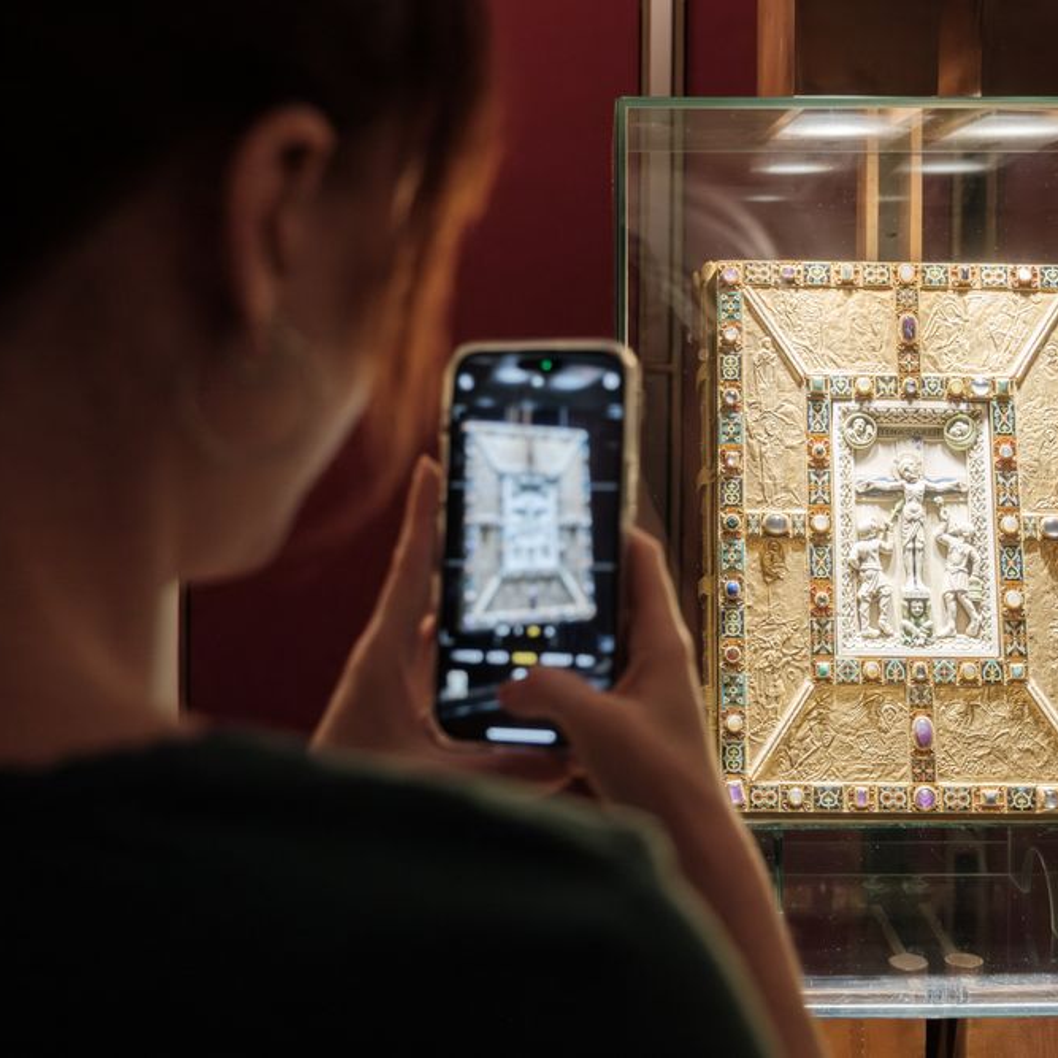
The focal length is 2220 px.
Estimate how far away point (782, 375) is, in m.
1.751
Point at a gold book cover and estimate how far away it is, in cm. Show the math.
Pixel: (909, 541)
Edge pixels: (881, 265), (938, 812)
Span in the image = sqrt((938 - 881)**2 + (812 - 265)**2) = 550 px
Actual span ~ 43.5 cm
Depth = focal length * actual span / span in the image = 2220 * 43.5 / 550 = 175.6 cm
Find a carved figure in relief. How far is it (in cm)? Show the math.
Pixel: (911, 513)
Edge pixels: (908, 452), (917, 597)
Span in the image = sqrt((917 - 908)**2 + (597 - 452)**2) = 145 px
Actual span ~ 11.5 cm
Depth = focal length * actual span / span in the image = 2220 * 11.5 / 145 = 176.1 cm
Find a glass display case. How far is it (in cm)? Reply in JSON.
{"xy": [990, 530], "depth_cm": 176.5}
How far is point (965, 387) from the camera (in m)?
1.769
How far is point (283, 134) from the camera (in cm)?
93.8
